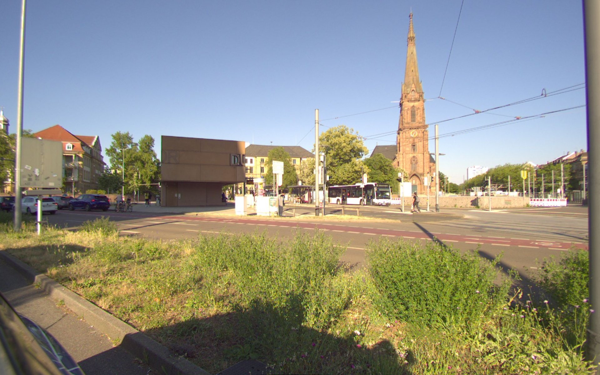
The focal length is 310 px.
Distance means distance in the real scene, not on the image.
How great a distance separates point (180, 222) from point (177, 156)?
717 inches

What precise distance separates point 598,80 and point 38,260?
9.05 m

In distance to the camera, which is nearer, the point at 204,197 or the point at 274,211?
the point at 274,211

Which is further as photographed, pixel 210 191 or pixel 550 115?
pixel 210 191

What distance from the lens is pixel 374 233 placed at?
12221 millimetres

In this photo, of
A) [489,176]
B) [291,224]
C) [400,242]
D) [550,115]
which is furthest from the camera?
[489,176]

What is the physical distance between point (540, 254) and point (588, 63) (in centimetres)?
721

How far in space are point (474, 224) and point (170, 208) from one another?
29.7 meters

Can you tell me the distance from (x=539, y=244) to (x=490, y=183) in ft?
85.2

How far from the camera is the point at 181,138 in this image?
1336 inches

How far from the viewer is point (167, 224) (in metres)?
16.2

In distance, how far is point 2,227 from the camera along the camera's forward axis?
11741mm

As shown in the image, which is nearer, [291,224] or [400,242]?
[400,242]

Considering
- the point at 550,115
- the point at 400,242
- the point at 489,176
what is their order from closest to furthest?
the point at 400,242 → the point at 550,115 → the point at 489,176

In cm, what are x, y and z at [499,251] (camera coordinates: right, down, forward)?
(545, 169, 834)

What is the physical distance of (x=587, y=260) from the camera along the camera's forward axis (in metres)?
7.22

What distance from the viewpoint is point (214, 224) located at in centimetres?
1599

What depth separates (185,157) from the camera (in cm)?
3402

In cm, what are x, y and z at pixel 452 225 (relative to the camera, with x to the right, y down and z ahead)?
(795, 193, 1574)

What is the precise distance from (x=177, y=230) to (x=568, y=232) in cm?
1617

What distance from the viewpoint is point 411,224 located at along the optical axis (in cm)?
1610

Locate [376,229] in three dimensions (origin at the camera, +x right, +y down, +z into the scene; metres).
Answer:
(3.59, 1.84, 13.74)

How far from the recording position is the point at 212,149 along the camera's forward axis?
35159 millimetres
